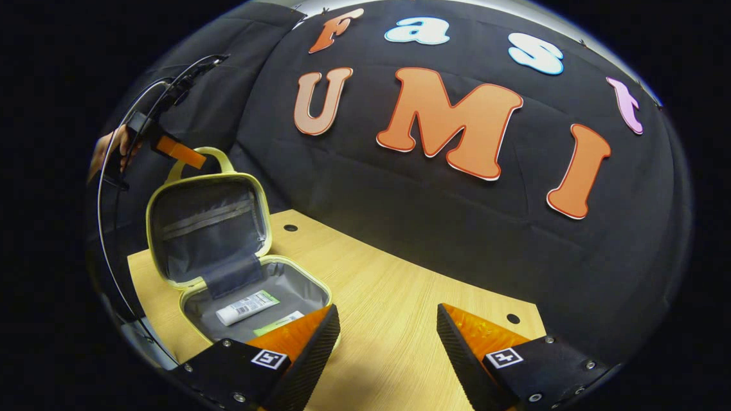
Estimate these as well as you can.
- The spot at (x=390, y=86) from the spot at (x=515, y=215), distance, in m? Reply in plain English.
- The straight-line distance between the spot at (x=390, y=86) and the spot at (x=515, y=215) is 0.578 meters.
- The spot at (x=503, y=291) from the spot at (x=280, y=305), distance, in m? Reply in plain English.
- The straight-line distance between the spot at (x=503, y=291) and the spot at (x=280, y=305) is 0.681 meters.
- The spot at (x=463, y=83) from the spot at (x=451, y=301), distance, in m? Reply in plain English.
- The straight-line distance between the spot at (x=463, y=83) and the spot at (x=451, y=301) is 0.723 meters.
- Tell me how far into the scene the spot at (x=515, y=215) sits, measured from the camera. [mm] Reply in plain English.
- The spot at (x=515, y=215) has a depth from the camera of 467 millimeters.
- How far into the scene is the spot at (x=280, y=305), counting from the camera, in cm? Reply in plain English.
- The spot at (x=280, y=305) has a depth from the camera of 36.9 centimeters.
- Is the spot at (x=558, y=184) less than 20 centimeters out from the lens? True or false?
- False
